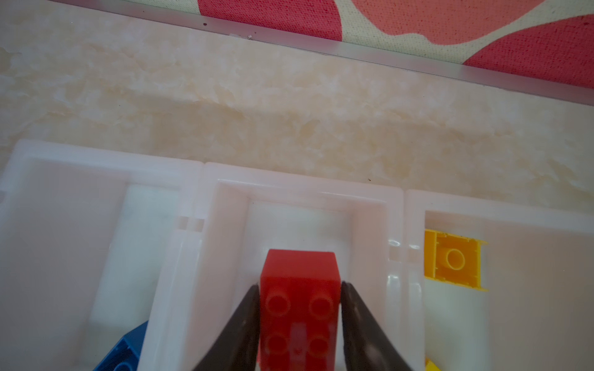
d(the point at (x=289, y=87), the point at (x=90, y=93)) (metres) = 0.22
the point at (x=294, y=303) camera distance (metres) = 0.08
estimated 3D distance, the point at (x=273, y=153) to the point at (x=219, y=187) (metres) = 0.09
closer to viewer the point at (x=219, y=187) vs the point at (x=470, y=79) = point at (x=219, y=187)
spatial distance the point at (x=350, y=104) to the point at (x=470, y=79) (metres) = 0.15
